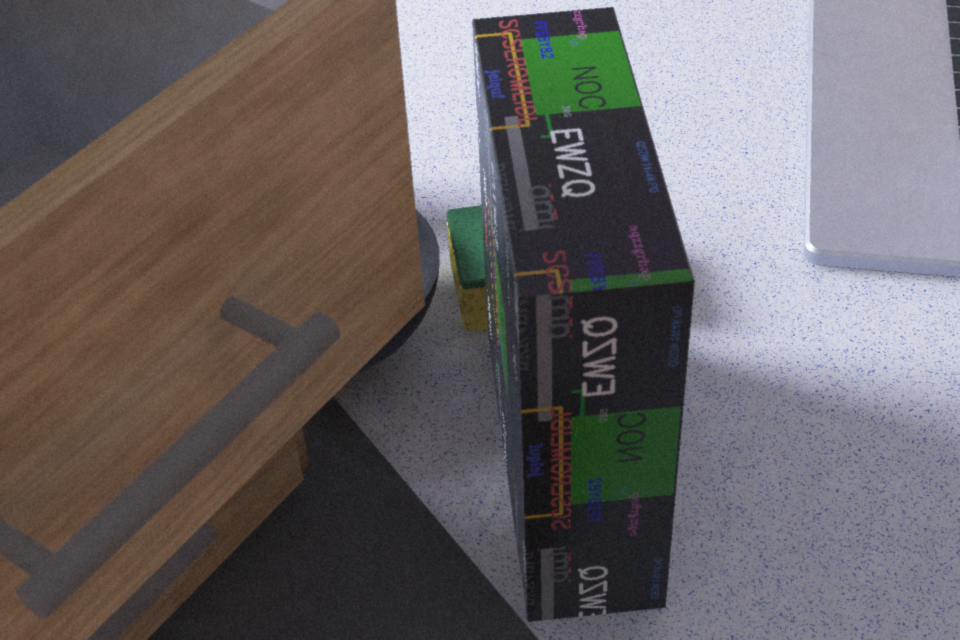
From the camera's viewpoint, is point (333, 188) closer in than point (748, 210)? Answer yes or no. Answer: Yes
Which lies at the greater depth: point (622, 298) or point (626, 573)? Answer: Point (626, 573)
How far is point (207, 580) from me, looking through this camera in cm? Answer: Roughly 66.6cm
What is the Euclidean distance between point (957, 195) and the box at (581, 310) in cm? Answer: Roughly 39.9cm
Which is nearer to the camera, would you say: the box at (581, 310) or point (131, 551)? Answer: Point (131, 551)
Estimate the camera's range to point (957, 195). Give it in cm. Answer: Roughly 82.3cm
